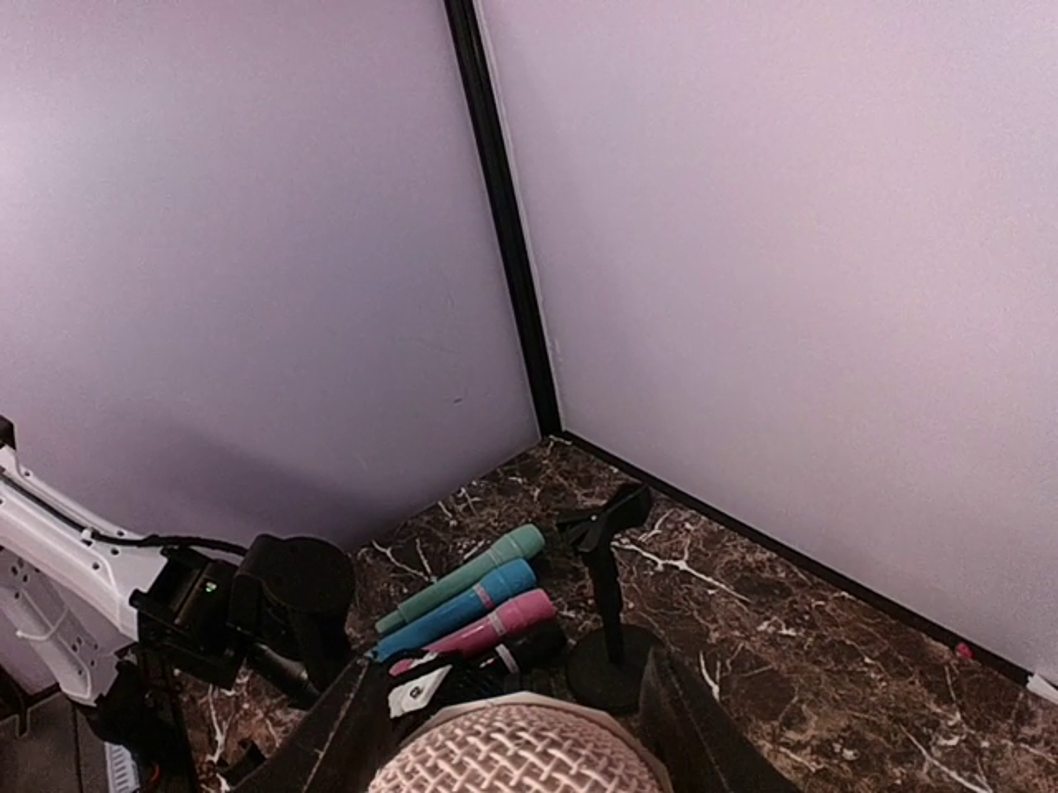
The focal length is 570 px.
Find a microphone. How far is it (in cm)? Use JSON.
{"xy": [519, 544], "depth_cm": 68.5}
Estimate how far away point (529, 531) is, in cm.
70.0
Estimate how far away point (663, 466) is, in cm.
80.3
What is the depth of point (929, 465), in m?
0.439
